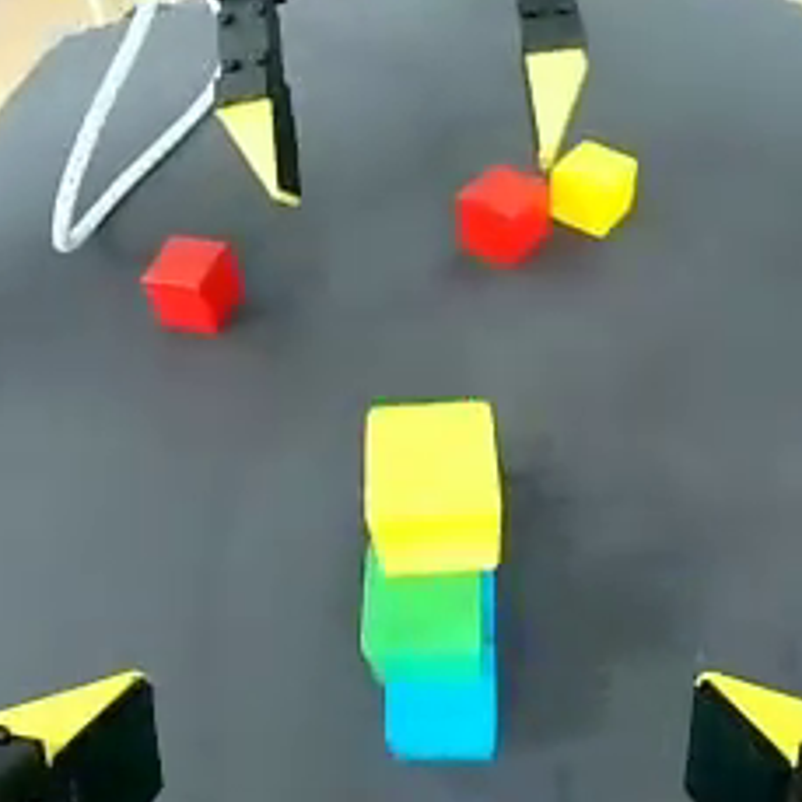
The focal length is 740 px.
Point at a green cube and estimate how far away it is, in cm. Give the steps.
Location: (422, 628)
Endpoints: (362, 616), (488, 616)
Span in the image = 488 - 362 = 126 px
Actual span ≈ 3.1 cm
Depth = focal length × actual span / span in the image = 740 × 3.1 / 126 = 18.2 cm
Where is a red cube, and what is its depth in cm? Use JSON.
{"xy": [190, 285], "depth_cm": 29.5}
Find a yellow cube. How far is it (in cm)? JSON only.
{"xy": [593, 180], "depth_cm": 32.5}
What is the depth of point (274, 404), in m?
0.292
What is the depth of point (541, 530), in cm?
25.6
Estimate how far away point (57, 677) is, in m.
0.227
